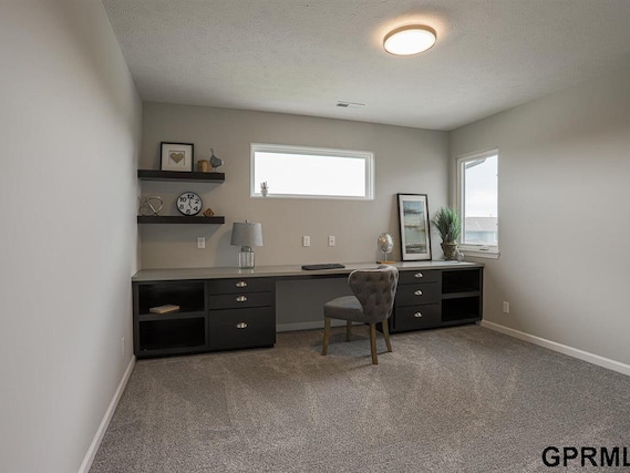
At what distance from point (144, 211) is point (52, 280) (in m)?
2.56

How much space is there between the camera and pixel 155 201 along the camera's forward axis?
3.80 m

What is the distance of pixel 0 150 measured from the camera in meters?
0.97

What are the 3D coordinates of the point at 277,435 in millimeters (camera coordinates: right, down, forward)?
(-218, 1148, 2094)

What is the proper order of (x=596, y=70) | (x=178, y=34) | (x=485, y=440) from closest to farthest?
(x=485, y=440), (x=178, y=34), (x=596, y=70)

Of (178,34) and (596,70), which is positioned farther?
(596,70)

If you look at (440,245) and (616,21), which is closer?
(616,21)

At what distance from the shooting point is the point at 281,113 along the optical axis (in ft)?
14.0

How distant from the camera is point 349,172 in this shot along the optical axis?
15.3 ft

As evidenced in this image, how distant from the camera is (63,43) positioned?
57.3 inches

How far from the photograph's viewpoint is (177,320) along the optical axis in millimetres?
3765

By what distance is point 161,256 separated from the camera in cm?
385

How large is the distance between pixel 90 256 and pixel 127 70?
192 cm

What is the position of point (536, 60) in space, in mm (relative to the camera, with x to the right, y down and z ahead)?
(1756, -1398, 2927)

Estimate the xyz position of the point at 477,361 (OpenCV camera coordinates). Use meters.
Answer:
(1.45, 1.12, 3.28)

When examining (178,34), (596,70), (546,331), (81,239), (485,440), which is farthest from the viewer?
(546,331)

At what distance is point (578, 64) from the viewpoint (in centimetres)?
300

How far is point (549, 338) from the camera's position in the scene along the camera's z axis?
3.69m

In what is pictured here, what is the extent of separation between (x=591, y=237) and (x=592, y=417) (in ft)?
5.37

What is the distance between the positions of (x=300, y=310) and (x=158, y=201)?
200 cm

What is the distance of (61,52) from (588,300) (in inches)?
164

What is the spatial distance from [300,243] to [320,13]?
2.55m
